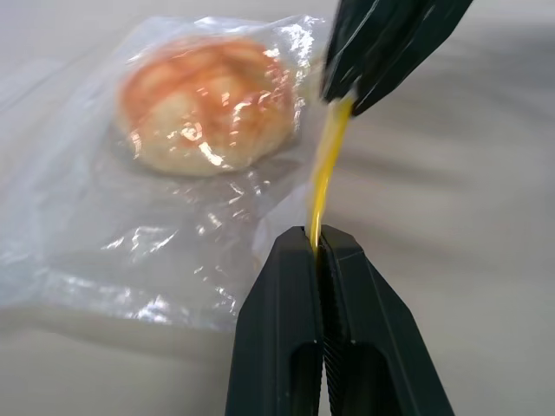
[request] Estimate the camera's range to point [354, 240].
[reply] 7.8 cm.
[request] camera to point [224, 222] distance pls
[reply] 14.3 cm.
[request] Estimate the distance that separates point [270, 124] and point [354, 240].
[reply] 8.9 cm.
